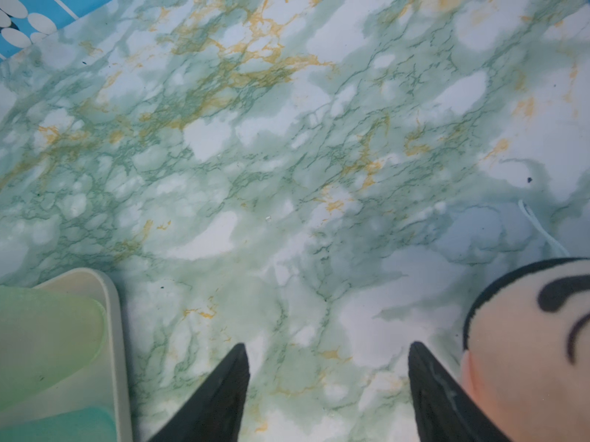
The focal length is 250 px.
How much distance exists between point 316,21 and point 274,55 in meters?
0.05

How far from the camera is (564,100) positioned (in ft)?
0.47

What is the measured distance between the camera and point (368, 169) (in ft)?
0.58

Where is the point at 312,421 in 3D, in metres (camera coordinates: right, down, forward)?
(0.012, 0.118, 0.160)

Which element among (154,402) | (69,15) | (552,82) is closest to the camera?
(552,82)

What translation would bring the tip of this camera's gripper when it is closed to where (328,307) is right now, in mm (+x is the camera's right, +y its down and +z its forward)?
(12, 7, 75)

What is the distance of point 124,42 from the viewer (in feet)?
0.95

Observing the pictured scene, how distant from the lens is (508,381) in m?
0.08

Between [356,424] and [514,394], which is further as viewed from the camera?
[356,424]

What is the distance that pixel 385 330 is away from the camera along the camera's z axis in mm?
155

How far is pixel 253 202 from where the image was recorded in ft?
0.67

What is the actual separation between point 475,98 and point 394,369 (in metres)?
0.18

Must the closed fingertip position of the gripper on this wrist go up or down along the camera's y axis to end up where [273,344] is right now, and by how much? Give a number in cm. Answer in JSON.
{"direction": "down", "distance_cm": 3.2}

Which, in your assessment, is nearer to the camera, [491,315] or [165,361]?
[491,315]

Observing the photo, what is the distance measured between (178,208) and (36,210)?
0.16m

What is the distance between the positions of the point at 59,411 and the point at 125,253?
0.12 meters

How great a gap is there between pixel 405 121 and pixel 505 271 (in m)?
0.12

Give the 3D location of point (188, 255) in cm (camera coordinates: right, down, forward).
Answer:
(-8.3, 2.6, 21.3)

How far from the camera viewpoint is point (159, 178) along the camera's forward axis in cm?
23.8

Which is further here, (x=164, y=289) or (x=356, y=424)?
(x=164, y=289)

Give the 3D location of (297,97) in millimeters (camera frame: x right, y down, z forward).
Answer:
(3, -99, 210)

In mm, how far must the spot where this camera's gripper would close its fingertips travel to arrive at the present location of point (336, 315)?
75

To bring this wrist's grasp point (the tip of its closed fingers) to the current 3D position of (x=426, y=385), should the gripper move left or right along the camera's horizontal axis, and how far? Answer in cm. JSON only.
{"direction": "right", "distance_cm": 2.9}

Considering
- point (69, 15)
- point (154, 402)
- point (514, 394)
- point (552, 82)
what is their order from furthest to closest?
point (69, 15)
point (154, 402)
point (552, 82)
point (514, 394)

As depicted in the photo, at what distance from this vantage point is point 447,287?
14.8 cm

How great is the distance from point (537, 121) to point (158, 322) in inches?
12.10

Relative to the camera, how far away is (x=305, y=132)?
0.20 metres
